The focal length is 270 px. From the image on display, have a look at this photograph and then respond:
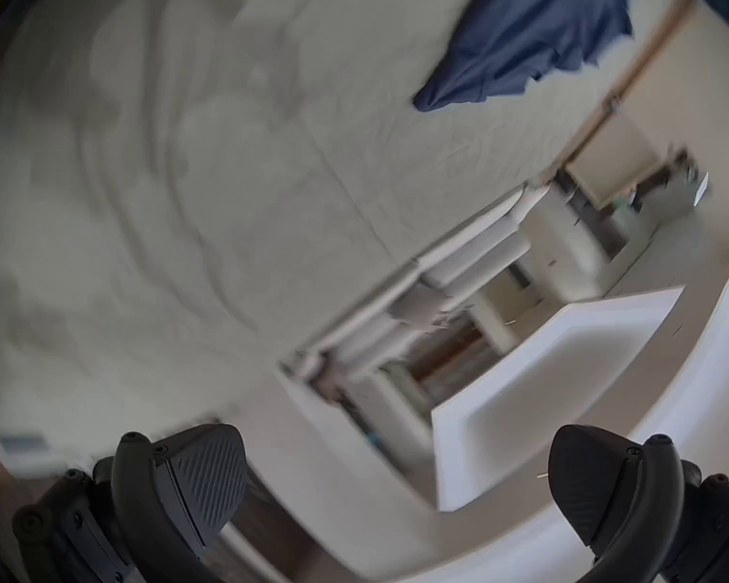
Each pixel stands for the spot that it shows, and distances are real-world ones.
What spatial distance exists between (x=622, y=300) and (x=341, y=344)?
409.2 centimetres

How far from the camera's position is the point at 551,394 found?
2.961 metres

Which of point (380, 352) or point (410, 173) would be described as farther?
point (380, 352)

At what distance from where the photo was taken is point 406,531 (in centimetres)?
155.5

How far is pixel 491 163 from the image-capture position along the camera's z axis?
57.8cm

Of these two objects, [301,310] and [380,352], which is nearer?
[301,310]

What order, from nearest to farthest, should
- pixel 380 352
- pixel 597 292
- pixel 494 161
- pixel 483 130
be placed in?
pixel 483 130, pixel 494 161, pixel 380 352, pixel 597 292

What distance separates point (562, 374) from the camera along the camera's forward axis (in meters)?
3.179

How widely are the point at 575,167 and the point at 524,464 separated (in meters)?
4.183

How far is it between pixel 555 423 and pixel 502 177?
3.000 meters

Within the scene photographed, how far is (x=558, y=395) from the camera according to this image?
2775 mm

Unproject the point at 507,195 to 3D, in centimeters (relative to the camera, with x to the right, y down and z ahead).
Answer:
(115.9, -80.3, 193.6)

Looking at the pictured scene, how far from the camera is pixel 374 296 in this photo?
2047 millimetres

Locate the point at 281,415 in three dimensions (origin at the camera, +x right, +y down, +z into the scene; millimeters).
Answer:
(-653, 926, 1874)

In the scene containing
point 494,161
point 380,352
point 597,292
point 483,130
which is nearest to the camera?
point 483,130

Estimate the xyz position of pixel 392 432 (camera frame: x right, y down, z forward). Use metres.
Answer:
(0.364, 2.066, 3.617)

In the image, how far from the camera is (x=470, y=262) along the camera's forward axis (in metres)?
2.459

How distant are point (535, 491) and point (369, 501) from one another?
4.424 ft

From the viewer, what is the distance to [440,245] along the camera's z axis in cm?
198.1

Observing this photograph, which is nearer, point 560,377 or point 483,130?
point 483,130

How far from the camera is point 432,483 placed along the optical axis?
2.868 metres

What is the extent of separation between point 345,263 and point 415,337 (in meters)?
2.156

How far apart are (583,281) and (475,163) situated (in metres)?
5.013
